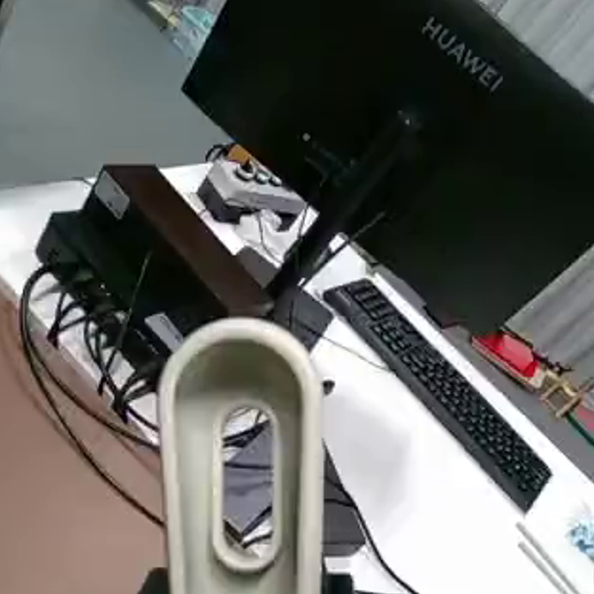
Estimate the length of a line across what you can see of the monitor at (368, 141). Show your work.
Physical size ≈ 51.9 cm
Edges: (220, 11), (538, 290)
Size in the image = √((538 - 220)² + (290 - 11)²) = 423 px
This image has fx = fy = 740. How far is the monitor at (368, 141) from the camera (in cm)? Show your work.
Depth = focal length × physical size / size in the image = 740 × 51.9 / 423 = 90.8 cm
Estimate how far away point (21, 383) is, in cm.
69.4
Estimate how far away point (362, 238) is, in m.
0.96
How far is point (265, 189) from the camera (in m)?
1.16
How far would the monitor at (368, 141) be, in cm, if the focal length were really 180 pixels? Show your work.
Depth = focal length × physical size / size in the image = 180 × 51.9 / 423 = 22.1 cm
